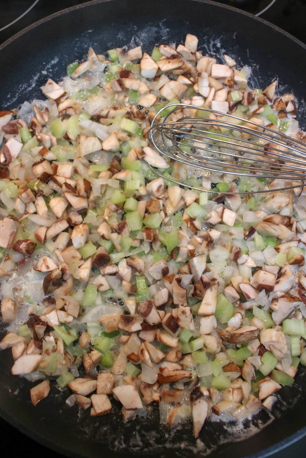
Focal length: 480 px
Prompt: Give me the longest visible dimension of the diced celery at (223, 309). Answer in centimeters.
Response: 2.1 cm

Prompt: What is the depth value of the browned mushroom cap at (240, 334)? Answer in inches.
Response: 13.1 in

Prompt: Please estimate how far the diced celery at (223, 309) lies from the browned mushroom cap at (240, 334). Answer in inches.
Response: 0.9 in

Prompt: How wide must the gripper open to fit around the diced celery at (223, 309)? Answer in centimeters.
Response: 1.3 cm

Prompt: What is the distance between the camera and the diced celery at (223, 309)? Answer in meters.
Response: 0.348 m

